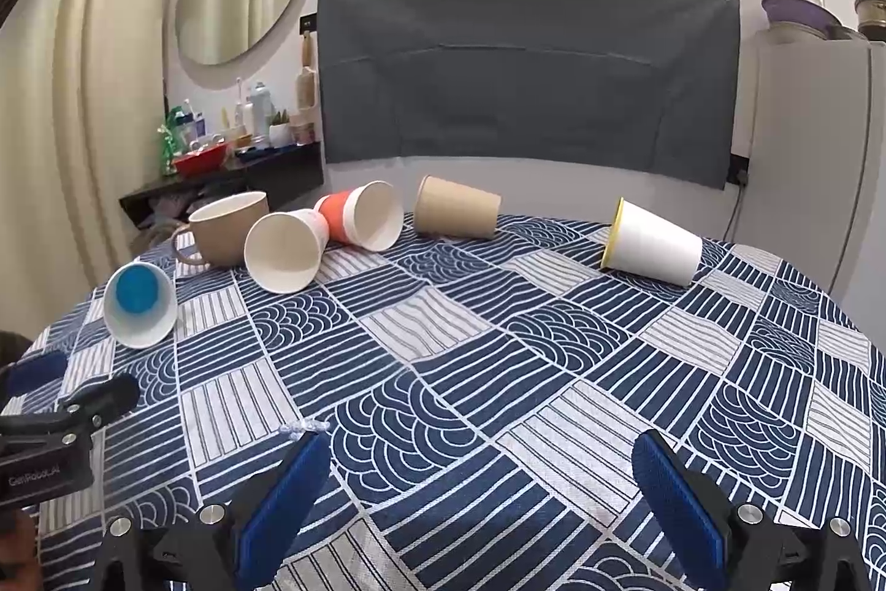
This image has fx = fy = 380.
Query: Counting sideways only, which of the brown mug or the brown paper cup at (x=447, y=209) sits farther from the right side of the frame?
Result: the brown mug
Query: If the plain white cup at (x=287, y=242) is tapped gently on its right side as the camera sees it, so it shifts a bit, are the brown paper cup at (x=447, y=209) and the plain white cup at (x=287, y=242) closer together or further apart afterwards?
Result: further apart
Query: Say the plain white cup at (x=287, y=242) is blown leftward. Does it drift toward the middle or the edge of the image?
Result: the edge
